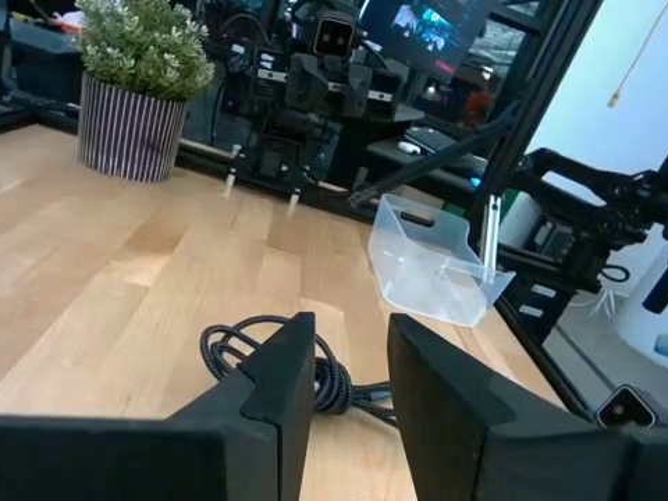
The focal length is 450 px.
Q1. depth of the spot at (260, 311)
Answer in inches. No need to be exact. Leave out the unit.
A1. 17

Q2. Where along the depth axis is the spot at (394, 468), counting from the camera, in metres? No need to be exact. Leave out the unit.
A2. 0.31

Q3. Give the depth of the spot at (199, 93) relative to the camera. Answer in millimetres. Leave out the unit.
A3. 606

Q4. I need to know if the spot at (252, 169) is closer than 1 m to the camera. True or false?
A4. True.

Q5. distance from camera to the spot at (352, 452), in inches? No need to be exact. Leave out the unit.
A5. 12

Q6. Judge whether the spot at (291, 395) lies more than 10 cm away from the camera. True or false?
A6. False.

